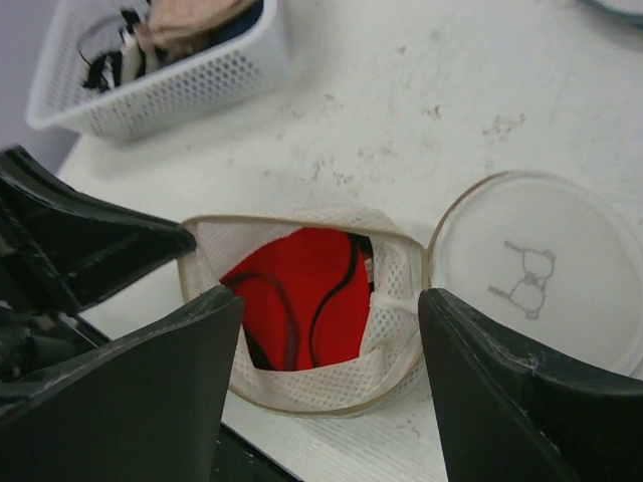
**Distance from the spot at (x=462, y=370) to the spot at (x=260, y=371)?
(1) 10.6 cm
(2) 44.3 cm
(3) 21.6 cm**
3

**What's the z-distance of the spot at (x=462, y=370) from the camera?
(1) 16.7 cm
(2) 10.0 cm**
2

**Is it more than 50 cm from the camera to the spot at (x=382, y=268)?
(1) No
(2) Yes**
1

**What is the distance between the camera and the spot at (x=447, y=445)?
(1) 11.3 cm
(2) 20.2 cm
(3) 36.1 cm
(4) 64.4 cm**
1

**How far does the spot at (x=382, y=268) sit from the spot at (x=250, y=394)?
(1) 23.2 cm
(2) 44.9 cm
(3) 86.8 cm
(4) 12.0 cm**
4

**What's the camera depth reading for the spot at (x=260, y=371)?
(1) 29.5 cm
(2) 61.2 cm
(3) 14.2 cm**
1

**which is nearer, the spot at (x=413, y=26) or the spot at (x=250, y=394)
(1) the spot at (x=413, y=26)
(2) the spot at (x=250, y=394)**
2

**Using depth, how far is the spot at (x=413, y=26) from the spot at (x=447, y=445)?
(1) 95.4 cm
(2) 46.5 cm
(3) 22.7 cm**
2

